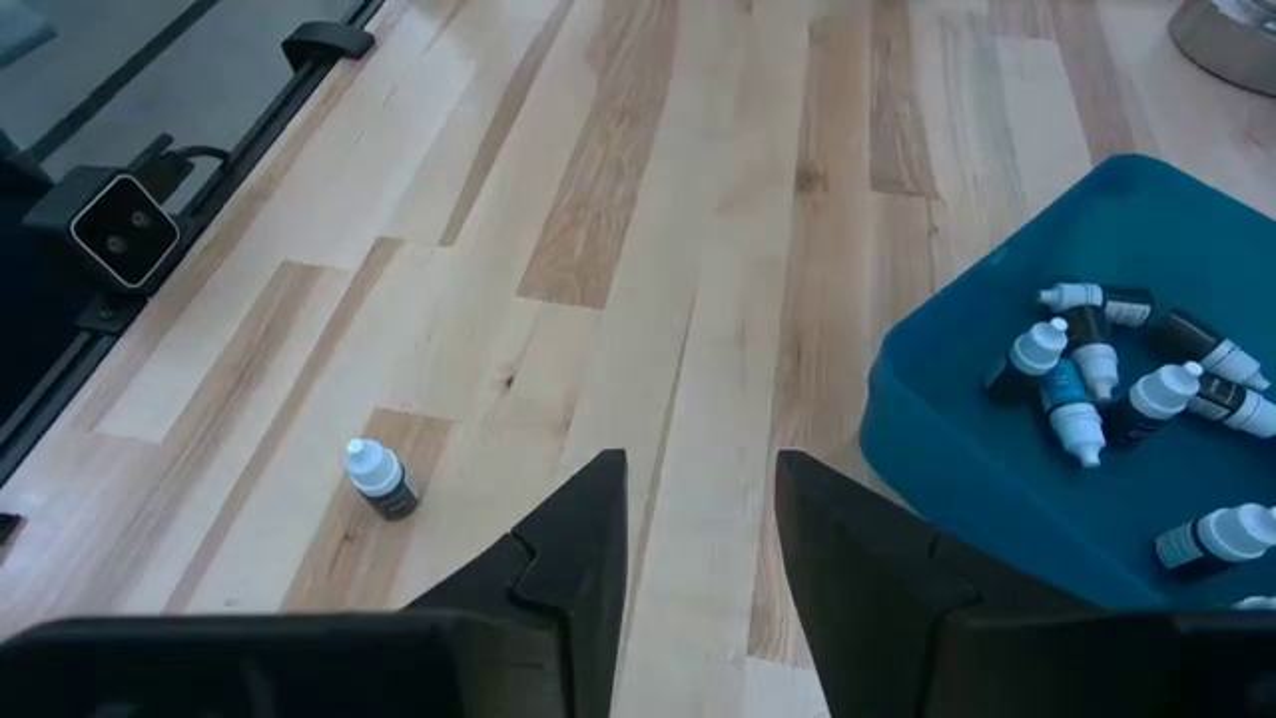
### Estimate the distance between the camera and the small bottle at column 373, row 467. Use m. Use a full sentence.
Looking through the camera, the small bottle at column 373, row 467 is about 0.239 m away.

### Judging by the image, how wide do you think the small bottle at column 373, row 467 is in m? Use a full sentence.
The real-world width of the small bottle at column 373, row 467 is close to 0.018 m.

